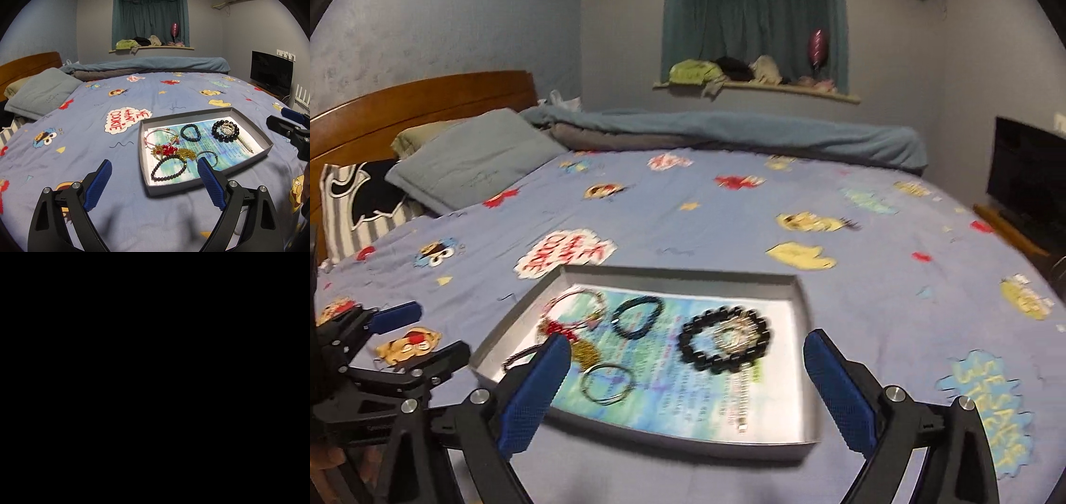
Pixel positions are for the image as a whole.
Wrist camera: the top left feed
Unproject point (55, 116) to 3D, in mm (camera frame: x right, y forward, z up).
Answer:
(-441, 392, 49)

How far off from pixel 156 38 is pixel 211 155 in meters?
2.615

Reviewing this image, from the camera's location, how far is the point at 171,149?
0.249 meters

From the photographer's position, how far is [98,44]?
1628 millimetres

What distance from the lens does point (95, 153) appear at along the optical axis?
25.1 centimetres

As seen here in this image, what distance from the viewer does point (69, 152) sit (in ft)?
0.810

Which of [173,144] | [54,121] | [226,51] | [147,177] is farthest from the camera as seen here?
[226,51]

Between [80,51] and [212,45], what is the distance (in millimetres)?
2635

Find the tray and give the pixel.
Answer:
(270, 144)

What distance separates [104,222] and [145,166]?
0.125 meters

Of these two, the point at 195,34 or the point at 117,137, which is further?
the point at 195,34

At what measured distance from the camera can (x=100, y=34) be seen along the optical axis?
152.4cm

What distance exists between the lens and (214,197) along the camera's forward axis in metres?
0.068

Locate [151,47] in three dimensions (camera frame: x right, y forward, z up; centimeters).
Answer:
(-6.5, 185.5, 149.8)

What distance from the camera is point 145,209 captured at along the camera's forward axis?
0.150 m

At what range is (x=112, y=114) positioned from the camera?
399 mm

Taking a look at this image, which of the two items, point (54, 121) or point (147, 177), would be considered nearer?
point (147, 177)

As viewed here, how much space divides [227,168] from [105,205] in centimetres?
20.5
